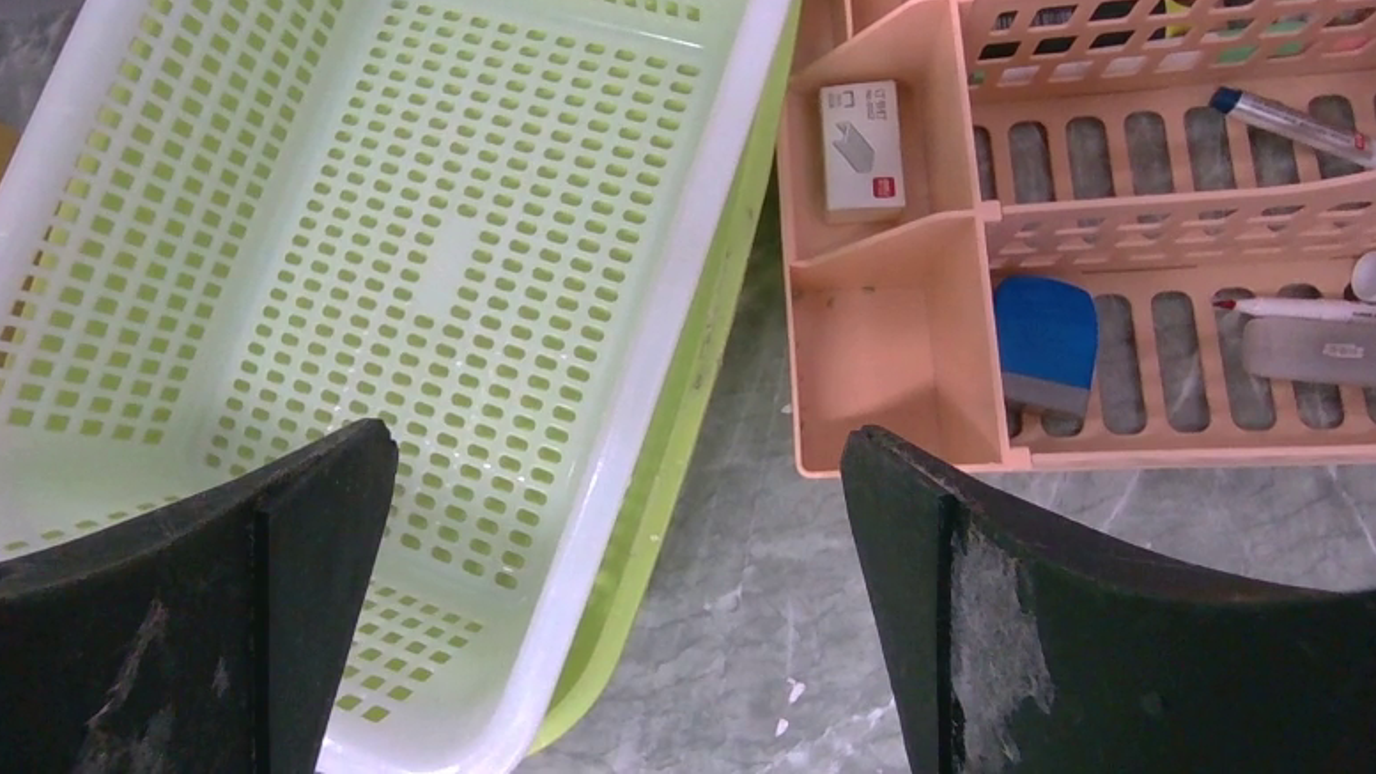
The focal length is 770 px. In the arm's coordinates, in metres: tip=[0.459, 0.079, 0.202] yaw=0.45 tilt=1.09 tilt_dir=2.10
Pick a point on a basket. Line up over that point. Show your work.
Basket: pixel (363, 190)
Going straight down, the gripper lands at: (685, 472)
Offset right in the picture ≈ -0.166 m
Offset up in the picture ≈ 0.142 m
Picture right, in the arm's axes = (cos(yaw), sin(yaw)) = (cos(0.45), sin(0.45)) = (0.900, 0.435)
Picture up, in the arm's axes = (-sin(yaw), cos(yaw)) = (-0.435, 0.900)
Move = offset right × picture right + offset up × picture up = -0.166 × (0.900, 0.435) + 0.142 × (-0.435, 0.900) = (-0.211, 0.056) m
New position = tip + move = (0.459, 0.079) + (-0.211, 0.056) = (0.248, 0.135) m
Distance to move = √((-0.211)² + 0.056²) = 0.218 m
Lined up to begin with (within 0.02 m)? 0.218 ≥ 0.02, so no
